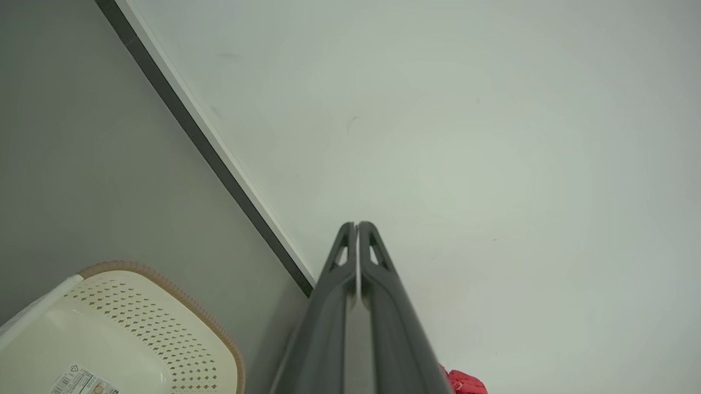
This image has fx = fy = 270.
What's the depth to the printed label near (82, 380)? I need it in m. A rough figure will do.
It's about 0.35 m away.

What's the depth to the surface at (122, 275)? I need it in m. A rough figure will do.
It's about 0.32 m away.

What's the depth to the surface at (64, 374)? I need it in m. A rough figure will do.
It's about 0.33 m away.

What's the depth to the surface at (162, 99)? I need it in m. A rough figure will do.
It's about 0.58 m away.

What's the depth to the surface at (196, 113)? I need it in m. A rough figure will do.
It's about 0.58 m away.

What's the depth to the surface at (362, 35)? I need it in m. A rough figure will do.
It's about 0.47 m away.

